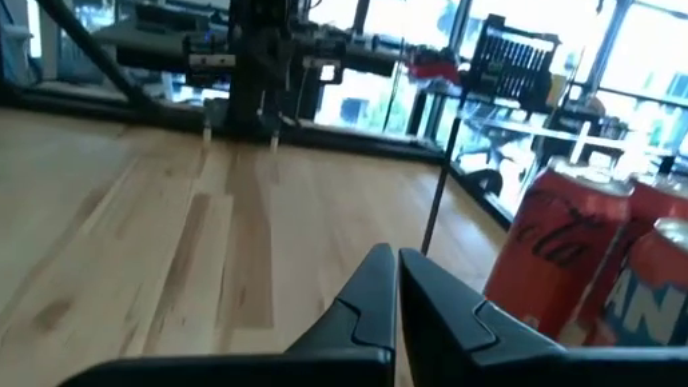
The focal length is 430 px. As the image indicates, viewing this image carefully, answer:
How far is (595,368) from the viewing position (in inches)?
1.34

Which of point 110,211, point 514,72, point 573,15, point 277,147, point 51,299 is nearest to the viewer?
point 51,299

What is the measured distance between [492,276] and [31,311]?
0.33 metres

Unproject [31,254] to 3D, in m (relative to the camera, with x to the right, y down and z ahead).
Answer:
(-0.256, 0.050, 0.366)

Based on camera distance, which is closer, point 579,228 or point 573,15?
point 579,228

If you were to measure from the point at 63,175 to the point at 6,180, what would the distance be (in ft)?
0.17

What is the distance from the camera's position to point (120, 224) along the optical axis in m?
0.43

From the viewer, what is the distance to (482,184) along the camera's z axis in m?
0.72

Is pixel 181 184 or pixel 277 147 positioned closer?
pixel 181 184

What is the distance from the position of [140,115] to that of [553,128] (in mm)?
3412

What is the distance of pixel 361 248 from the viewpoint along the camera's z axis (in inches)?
18.78

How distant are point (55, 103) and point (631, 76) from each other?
4721 millimetres

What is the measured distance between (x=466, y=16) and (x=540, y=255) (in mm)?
3779

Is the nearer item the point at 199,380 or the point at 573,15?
the point at 199,380

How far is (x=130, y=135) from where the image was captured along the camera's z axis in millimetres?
656

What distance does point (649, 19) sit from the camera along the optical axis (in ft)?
12.49

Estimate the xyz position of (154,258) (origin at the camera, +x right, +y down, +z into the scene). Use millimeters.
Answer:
(-168, 58, 394)

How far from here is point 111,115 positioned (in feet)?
2.27

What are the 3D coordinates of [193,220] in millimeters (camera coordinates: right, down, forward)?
(-158, 29, 464)

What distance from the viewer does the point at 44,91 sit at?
71.1 cm

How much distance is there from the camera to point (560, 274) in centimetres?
27.4

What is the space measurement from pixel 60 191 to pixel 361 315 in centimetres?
49.9

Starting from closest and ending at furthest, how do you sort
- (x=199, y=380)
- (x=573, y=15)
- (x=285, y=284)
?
(x=199, y=380) < (x=285, y=284) < (x=573, y=15)
